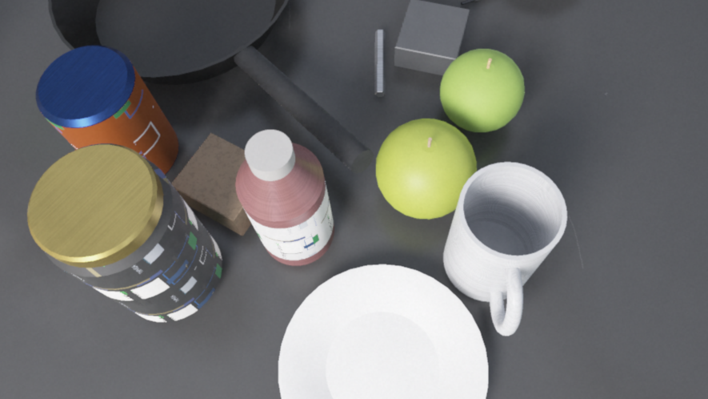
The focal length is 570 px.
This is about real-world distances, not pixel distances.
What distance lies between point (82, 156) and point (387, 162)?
0.212 meters

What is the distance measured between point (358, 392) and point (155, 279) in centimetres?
17.0

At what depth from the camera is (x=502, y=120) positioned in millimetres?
479

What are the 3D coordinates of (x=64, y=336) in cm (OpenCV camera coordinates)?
(-23.1, 10.9, 45.8)

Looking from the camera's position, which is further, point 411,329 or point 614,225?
point 614,225

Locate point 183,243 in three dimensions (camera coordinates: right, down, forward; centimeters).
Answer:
(-11.3, 3.0, 38.2)

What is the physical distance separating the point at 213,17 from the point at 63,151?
0.639 ft

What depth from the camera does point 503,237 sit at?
471 millimetres

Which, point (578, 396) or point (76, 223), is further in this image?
point (578, 396)

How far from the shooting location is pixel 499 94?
1.521 feet

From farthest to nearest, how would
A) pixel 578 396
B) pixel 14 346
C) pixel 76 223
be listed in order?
pixel 14 346 > pixel 578 396 > pixel 76 223

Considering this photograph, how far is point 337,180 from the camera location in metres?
0.504

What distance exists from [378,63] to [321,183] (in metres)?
0.196

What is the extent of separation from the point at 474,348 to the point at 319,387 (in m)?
0.118

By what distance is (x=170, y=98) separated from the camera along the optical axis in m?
0.548

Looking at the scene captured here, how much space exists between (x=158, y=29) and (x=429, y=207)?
34.1 cm

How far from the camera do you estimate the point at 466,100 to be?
1.541 ft

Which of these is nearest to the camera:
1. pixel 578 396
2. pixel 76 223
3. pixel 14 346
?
pixel 76 223

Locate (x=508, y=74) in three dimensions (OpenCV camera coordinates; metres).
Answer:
(0.126, -0.101, 0.467)

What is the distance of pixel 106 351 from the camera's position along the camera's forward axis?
452 millimetres

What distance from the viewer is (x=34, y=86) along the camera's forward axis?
1.843 ft

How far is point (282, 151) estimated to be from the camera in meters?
0.359

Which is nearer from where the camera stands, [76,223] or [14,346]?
[76,223]
